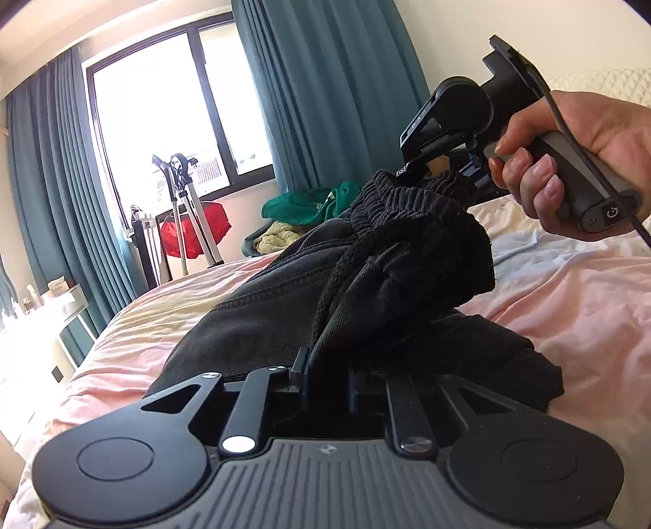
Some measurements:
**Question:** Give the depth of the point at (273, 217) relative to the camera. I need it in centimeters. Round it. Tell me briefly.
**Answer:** Measured from the camera, the point at (273, 217) is 171 centimeters away.

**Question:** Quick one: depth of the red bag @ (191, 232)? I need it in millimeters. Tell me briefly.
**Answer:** The estimated depth of the red bag @ (191, 232) from the camera is 1389 millimeters.

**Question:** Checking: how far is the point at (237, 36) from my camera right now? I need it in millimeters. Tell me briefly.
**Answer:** The range from the camera to the point at (237, 36) is 1600 millimeters.

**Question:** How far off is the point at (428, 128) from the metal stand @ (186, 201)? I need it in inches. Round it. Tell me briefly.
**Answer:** The metal stand @ (186, 201) and the point at (428, 128) sit about 50 inches from each other.

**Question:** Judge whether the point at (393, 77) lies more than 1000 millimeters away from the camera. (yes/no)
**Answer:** yes

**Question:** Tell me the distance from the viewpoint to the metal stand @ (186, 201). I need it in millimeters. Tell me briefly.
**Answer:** In camera coordinates, the metal stand @ (186, 201) has a depth of 1211 millimeters.

